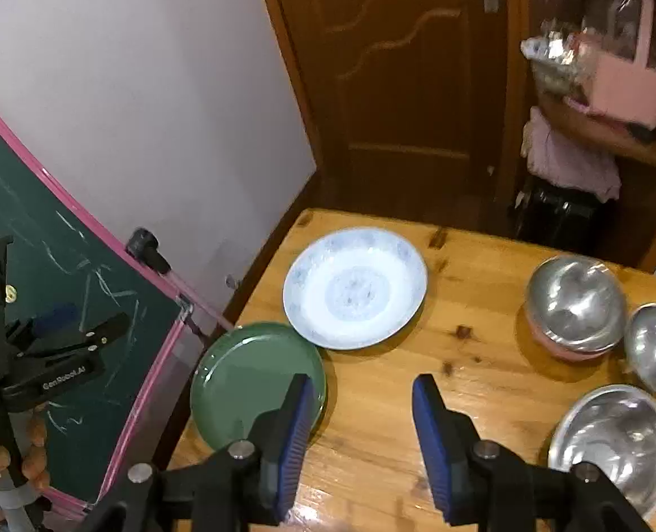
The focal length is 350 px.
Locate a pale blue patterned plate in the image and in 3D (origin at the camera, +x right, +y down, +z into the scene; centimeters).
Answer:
[355, 289], at (3.4, 2.9, 42.5)

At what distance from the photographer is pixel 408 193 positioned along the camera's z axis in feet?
4.883

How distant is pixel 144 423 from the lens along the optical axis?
936 mm

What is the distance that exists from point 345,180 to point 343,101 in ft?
1.422

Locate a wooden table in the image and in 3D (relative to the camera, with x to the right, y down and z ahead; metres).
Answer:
(485, 374), at (0.164, 0.112, 0.322)

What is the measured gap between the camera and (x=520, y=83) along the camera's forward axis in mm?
904

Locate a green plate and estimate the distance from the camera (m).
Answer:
(242, 385), 0.378 m

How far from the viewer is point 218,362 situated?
39.9 centimetres

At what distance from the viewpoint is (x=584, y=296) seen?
29.4 centimetres

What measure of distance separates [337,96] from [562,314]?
125.6cm

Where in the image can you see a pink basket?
(621, 91)

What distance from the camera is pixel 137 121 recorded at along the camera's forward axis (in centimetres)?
76.9

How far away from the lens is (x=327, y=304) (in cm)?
42.1

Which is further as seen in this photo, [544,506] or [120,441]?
[120,441]

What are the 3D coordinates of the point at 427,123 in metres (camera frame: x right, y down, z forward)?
(0.372, -0.560, 1.227)

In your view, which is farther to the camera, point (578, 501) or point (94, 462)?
point (94, 462)

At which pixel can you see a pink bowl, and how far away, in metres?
(575, 309), 0.300 metres

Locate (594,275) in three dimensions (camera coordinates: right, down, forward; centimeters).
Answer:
(28.1, 0.5, 28.7)

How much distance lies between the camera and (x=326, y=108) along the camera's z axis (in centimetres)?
135.8

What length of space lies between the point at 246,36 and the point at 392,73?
0.543 metres

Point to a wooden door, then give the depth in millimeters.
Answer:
(395, 46), 1021 millimeters

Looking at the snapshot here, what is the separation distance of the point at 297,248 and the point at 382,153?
1073mm

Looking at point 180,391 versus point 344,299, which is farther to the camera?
point 180,391
